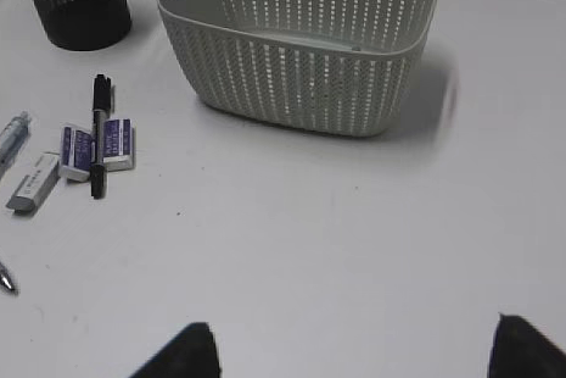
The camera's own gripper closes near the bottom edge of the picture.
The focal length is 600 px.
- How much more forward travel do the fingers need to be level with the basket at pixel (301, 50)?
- about 13.3 inches
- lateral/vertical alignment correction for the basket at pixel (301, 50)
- left by 1.3 inches / up by 0.9 inches
